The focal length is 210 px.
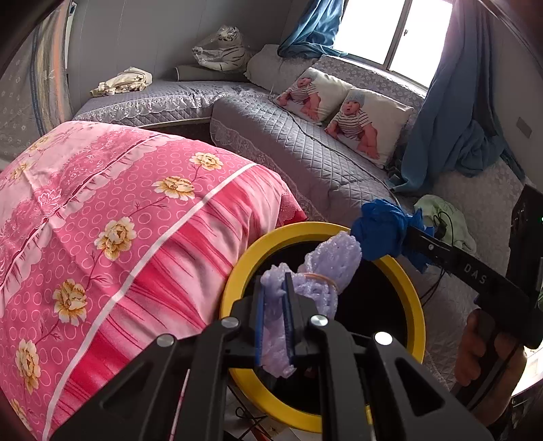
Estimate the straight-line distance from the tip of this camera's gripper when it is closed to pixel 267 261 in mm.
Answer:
128

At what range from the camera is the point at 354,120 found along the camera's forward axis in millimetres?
887

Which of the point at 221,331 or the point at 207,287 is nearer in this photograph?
the point at 221,331

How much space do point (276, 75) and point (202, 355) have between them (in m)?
1.910

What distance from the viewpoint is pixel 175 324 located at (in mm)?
144

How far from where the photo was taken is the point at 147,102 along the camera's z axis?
2.873 ft

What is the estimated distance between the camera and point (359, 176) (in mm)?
705

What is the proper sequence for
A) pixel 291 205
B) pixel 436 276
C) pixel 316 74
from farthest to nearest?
pixel 316 74
pixel 436 276
pixel 291 205

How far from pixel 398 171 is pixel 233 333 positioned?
98.5 cm

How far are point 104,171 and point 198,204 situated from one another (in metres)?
0.174

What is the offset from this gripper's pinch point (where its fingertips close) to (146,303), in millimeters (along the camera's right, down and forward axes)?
(-99, 23, 6)

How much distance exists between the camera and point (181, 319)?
150 mm

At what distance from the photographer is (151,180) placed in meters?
0.222

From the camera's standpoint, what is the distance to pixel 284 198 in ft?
1.241

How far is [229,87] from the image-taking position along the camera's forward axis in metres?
1.334

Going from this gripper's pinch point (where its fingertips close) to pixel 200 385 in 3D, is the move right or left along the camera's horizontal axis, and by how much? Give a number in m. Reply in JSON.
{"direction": "left", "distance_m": 0.020}

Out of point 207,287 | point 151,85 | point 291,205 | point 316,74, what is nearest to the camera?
point 207,287

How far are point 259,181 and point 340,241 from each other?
0.206 metres

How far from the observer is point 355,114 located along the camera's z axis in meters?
0.882

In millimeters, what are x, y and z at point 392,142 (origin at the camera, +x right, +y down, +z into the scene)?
(587, -427, 830)

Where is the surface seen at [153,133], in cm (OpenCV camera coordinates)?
(-22.7, -18.6, 32.2)

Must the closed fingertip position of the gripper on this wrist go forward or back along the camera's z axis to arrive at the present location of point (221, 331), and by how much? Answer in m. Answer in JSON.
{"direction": "back", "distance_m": 0.060}

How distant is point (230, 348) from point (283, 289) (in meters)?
0.051

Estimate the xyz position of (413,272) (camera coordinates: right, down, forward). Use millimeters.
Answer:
(380, 114, 461)

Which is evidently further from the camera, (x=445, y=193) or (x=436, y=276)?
(x=445, y=193)

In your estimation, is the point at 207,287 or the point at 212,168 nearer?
the point at 207,287

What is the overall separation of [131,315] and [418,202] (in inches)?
33.98
